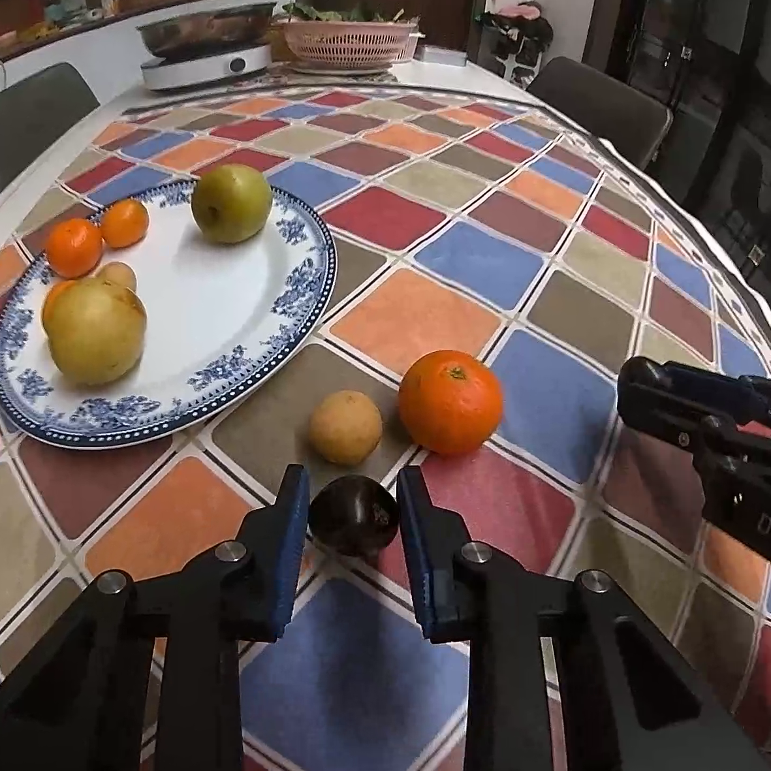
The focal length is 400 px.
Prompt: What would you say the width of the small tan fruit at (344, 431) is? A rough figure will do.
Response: 3 cm.

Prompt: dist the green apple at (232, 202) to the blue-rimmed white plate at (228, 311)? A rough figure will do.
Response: 6 cm.

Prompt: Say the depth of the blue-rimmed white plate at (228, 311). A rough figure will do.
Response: 20 cm.

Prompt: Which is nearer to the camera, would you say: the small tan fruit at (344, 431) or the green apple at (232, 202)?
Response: The small tan fruit.

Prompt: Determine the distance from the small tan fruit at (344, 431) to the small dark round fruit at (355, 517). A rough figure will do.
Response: 4 cm.

